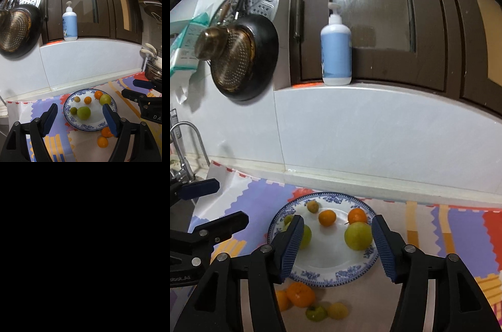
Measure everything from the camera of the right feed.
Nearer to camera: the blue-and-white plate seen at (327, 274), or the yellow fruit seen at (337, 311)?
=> Depth-wise, of the blue-and-white plate seen at (327, 274) and the yellow fruit seen at (337, 311), the nearer is the yellow fruit.
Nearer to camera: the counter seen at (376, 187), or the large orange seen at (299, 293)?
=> Depth-wise, of the counter seen at (376, 187) and the large orange seen at (299, 293), the nearer is the large orange.
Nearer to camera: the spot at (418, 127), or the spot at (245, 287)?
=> Depth-wise, of the spot at (418, 127) and the spot at (245, 287), the nearer is the spot at (245, 287).
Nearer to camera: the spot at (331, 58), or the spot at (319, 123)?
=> Depth-wise, of the spot at (331, 58) and the spot at (319, 123), the nearer is the spot at (331, 58).
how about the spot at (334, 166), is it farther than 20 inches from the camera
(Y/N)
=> N.
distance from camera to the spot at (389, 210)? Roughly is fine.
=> From where the picture was taken, the spot at (389, 210) is about 13 inches away.
